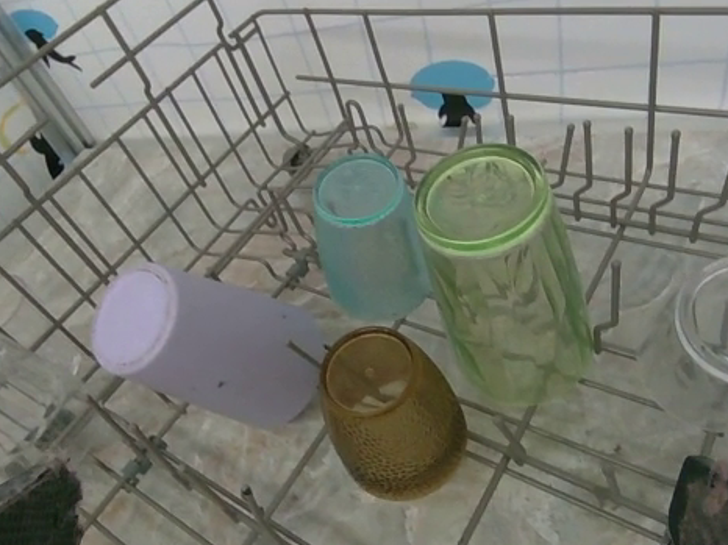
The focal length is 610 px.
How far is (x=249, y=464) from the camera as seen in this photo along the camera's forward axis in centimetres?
42.1

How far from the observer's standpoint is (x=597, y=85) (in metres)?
0.57

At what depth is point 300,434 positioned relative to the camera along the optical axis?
42.6 cm

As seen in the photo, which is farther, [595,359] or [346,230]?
[595,359]

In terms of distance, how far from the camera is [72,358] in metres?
0.55

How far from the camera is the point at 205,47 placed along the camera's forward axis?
69.7 centimetres

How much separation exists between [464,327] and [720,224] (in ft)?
0.85

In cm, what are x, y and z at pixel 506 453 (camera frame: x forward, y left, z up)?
(37.4, -8.7, -11.1)

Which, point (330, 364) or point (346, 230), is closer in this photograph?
point (330, 364)

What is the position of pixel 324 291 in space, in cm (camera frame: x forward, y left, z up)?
(51.8, 3.4, -1.6)

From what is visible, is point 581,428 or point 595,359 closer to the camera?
point 581,428

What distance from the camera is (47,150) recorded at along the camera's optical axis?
0.86 meters

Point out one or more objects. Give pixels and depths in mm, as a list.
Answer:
- amber cup [394, 409]: 281 mm
- lavender cup [206, 347]: 319 mm
- teal cup [367, 230]: 353 mm

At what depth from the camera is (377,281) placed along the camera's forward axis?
38.8 cm

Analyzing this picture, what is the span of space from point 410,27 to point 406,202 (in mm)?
304

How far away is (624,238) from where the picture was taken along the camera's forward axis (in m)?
0.46

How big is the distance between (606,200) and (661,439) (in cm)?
21.2

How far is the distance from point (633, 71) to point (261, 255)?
0.38 metres
